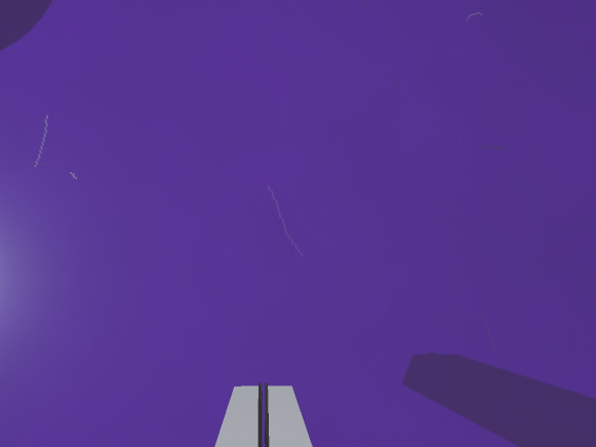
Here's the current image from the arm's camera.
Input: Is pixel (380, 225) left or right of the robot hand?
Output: Right.
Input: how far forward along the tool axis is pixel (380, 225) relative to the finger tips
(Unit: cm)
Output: 7.1cm.
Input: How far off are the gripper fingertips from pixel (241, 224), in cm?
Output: 7.7cm.
